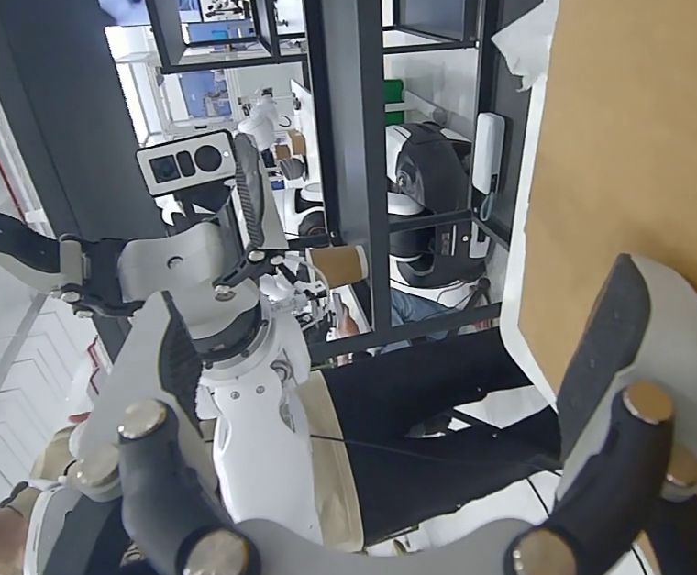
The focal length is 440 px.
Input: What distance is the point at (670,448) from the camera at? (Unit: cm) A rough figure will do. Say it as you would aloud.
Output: six centimetres
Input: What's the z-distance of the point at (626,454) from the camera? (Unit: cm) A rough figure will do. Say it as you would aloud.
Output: six centimetres
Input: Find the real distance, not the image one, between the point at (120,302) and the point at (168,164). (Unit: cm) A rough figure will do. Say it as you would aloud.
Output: eleven centimetres
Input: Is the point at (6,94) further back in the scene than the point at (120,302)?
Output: yep
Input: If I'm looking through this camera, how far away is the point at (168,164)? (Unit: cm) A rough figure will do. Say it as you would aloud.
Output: thirty-one centimetres
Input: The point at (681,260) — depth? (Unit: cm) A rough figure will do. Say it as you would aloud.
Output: nine centimetres
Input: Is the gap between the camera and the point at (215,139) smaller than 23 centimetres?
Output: nope
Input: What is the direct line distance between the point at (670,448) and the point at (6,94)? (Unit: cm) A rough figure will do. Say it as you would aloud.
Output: fifty-four centimetres
